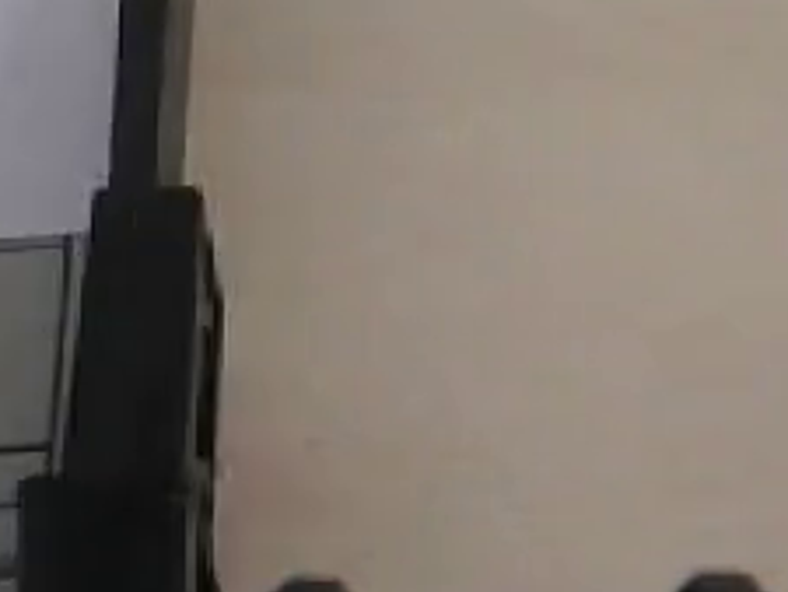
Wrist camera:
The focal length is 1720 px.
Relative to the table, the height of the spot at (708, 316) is 0.000 m.
